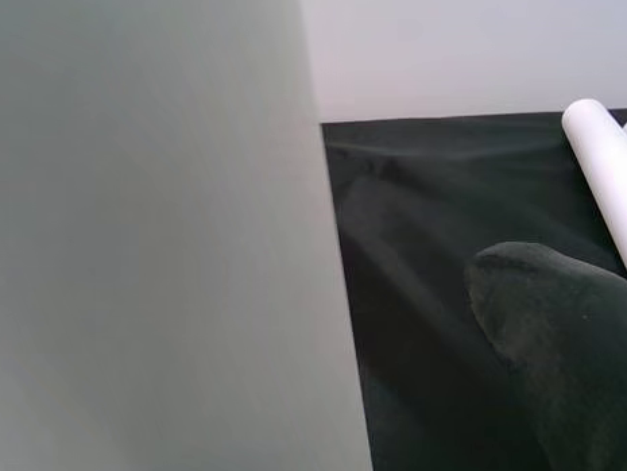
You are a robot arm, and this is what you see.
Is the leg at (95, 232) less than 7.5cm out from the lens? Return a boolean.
true
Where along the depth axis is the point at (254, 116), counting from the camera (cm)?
Around 5.9cm.
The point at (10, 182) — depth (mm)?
Around 49mm.
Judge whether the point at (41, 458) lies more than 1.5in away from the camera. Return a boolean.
true
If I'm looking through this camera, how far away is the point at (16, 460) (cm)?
The camera is 5.9cm from the point at (16, 460).
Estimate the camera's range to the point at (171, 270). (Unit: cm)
Close to 5.7cm.
